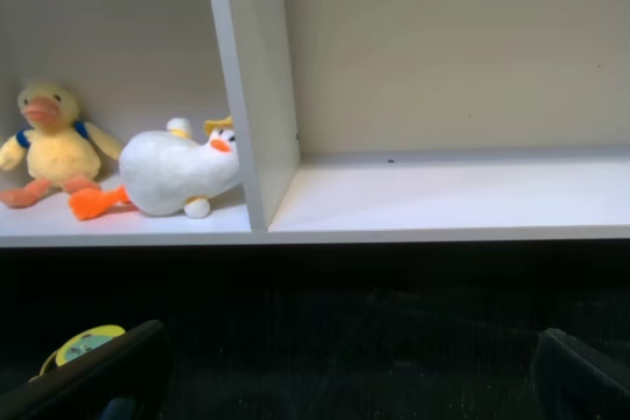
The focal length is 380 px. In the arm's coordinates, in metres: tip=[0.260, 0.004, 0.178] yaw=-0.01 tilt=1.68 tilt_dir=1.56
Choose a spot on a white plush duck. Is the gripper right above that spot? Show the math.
White plush duck: at (173, 169)
Spot straight below the gripper: below the image
Offset right in the image ≈ -0.174 m
Offset up in the image ≈ 0.219 m
Image right, in the arm's axes = (cos(yaw), sin(yaw)) = (cos(-0.01), sin(-0.01)) = (1.000, -0.010)
Image up, in the arm's axes = (-sin(yaw), cos(yaw)) = (0.010, 1.000)
Move = offset right · image right + offset up · image up = -0.174 · (1.000, -0.010) + 0.219 · (0.010, 1.000) = (-0.172, 0.221) m
New position = tip + move = (0.260, 0.004) + (-0.172, 0.221) = (0.088, 0.225) m
Distance to move = √((-0.172)² + 0.221²) = 0.280 m
Lined up (within 0.02 m)? 0.280 ≥ 0.02, so no
